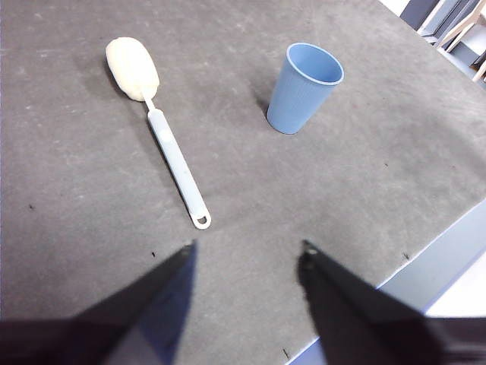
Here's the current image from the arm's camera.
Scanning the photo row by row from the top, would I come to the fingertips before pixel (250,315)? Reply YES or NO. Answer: YES
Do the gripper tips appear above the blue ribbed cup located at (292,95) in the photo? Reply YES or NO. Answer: NO
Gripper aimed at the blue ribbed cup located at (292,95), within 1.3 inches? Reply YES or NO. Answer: NO
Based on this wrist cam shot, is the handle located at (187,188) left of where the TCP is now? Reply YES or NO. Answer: YES
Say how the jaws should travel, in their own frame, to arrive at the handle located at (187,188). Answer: 2.7 inches to the left; 2.7 inches down; 9.5 inches forward
